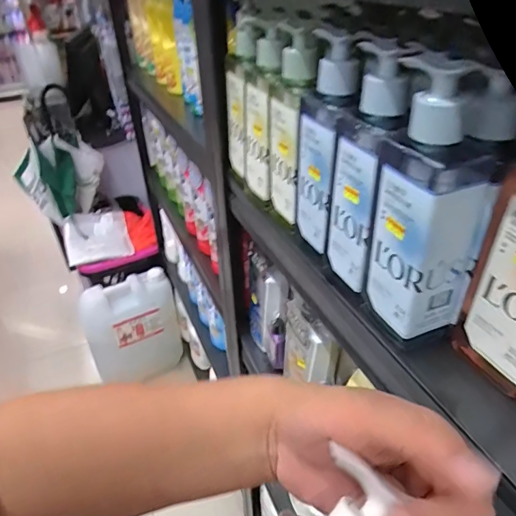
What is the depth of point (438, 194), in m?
0.308
